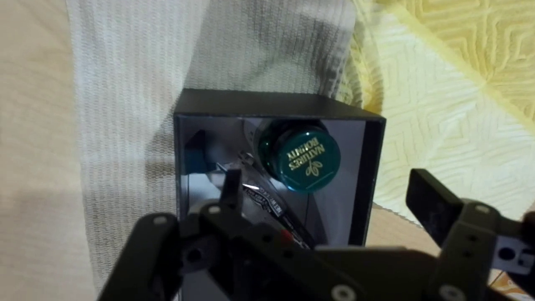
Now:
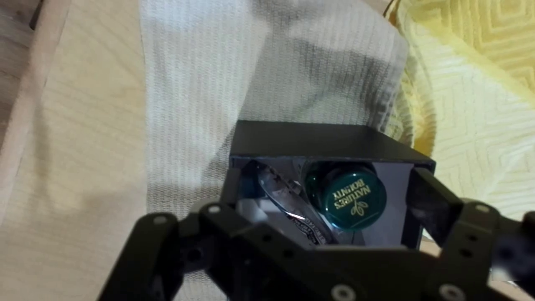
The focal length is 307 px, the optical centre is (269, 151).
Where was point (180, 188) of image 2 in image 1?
[121, 165]
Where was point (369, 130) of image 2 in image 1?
[321, 97]
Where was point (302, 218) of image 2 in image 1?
[256, 188]
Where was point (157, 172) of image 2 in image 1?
[92, 148]
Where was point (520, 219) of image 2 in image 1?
[455, 182]
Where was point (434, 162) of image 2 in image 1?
[384, 119]
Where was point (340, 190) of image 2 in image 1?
[294, 150]
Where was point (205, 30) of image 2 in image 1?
out of view
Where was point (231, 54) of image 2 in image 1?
[173, 14]
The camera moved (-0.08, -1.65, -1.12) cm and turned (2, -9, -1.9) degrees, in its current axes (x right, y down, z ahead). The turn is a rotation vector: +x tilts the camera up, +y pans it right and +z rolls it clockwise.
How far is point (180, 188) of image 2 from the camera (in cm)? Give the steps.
Match in image 1: (121, 165)
Lens distortion: small
Without the rotation = (121, 165) rotated by (-2, 9, 1.9) degrees = (176, 171)
Parallax in y = 171 − 188 = -17 px
Pixels from centre = 171 − 151 = 20 px
Depth = (focal length × move down − pixels from centre × move ahead) / parallax = (307 × (-1.65) − 20 × (-1.12)) / (-17) = (-506.55 − (-22.4)) / (-17) = -484.15 / (-17) = 28.5 cm
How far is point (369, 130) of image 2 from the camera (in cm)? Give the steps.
Match in image 1: (321, 97)
Lens distortion: small
Without the rotation = (321, 97) rotated by (-2, 9, 1.9) degrees = (374, 109)
Parallax in y = 109 − 130 = -21 px
Pixels from centre = 109 − 151 = -42 px
Depth = (focal length × move down − pixels from centre × move ahead) / parallax = (307 × (-1.65) − (-42) × (-1.12)) / (-21) = (-506.55 − 47.04) / (-21) = -553.59 / (-21) = 26.4 cm
